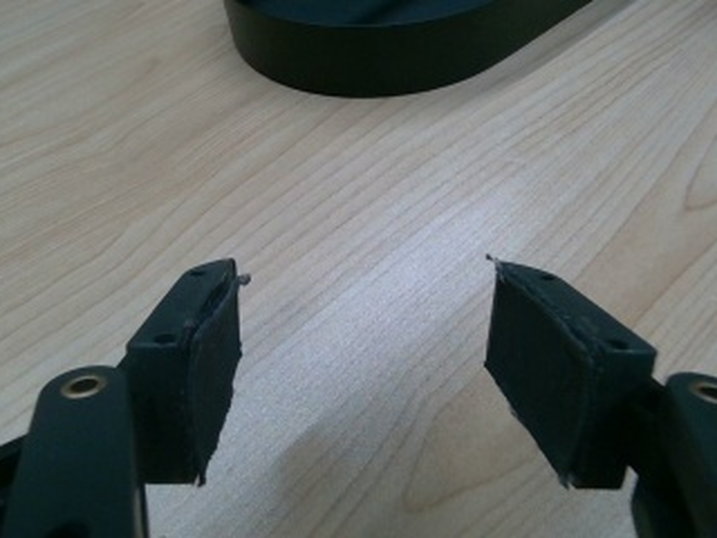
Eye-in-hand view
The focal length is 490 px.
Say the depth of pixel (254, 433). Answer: About 126 millimetres.
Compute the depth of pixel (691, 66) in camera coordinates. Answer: About 204 millimetres.
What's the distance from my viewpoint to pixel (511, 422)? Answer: About 125 millimetres.
